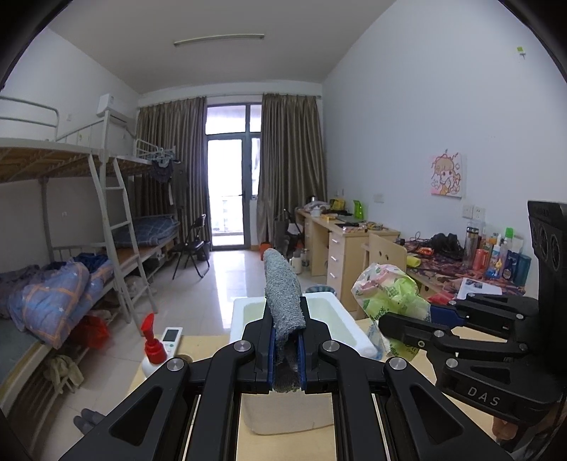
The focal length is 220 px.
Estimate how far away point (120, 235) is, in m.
2.390
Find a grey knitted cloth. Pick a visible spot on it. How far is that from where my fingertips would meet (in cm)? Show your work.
Where the fingertips would meet: at (284, 303), depth: about 13.1 cm
Grey knitted cloth: at (284, 301), depth: about 9.9 cm
Forward = object depth - fingertip depth = 9.9 - 13.1 = -3.2 cm
Right of the fingertips: about 0.0 cm
Down from the fingertips: about -0.9 cm
Total distance = sqrt(forward^2 + right^2 + down^2) = sqrt((-3.2)^2 + 0.0^2 + (-0.9)^2) = 3.3 cm
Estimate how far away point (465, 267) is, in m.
0.855
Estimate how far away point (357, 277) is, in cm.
175.4
